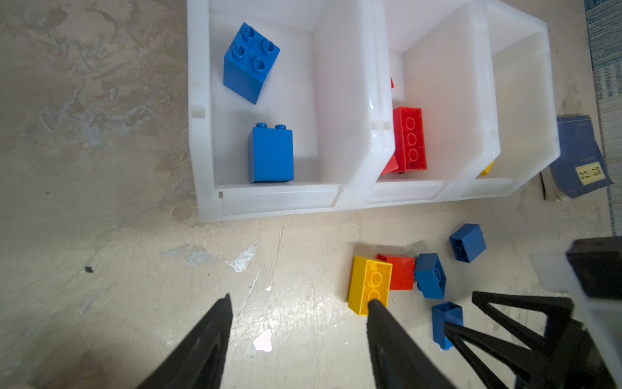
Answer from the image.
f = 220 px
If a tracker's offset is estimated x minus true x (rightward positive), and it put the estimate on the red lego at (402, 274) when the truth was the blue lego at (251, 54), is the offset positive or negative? positive
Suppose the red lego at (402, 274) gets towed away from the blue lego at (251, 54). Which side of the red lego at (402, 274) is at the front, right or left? right
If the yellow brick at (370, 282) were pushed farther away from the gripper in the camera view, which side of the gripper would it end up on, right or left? right
